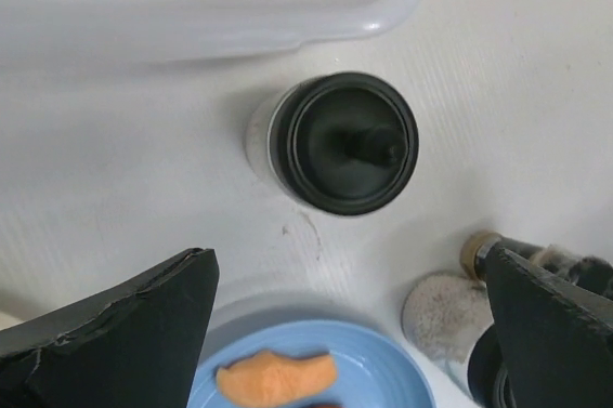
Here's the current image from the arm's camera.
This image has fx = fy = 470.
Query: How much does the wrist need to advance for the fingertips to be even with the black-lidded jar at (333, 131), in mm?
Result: 62
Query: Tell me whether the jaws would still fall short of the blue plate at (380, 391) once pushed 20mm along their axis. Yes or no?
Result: Yes
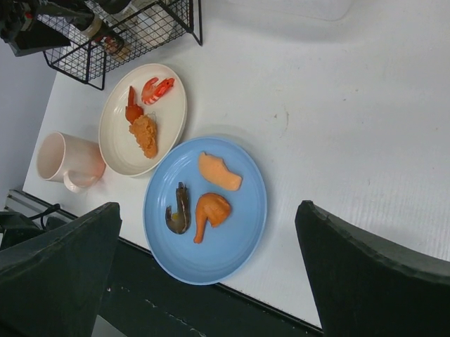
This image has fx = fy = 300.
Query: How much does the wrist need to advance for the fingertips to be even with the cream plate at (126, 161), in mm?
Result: 272
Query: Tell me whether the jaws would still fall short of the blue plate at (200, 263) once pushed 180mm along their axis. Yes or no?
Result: No
